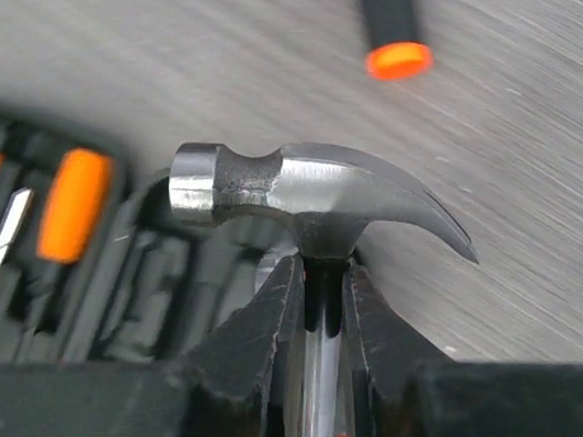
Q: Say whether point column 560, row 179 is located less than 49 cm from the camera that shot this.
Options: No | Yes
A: Yes
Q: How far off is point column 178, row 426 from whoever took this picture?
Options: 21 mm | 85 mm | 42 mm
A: 42 mm
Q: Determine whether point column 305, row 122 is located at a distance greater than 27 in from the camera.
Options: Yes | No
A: No
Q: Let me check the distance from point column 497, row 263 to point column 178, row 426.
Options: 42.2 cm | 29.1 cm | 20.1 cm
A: 29.1 cm
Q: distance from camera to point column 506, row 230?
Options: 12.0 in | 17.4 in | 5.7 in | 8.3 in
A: 12.0 in
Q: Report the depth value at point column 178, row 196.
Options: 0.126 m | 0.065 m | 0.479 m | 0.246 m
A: 0.126 m
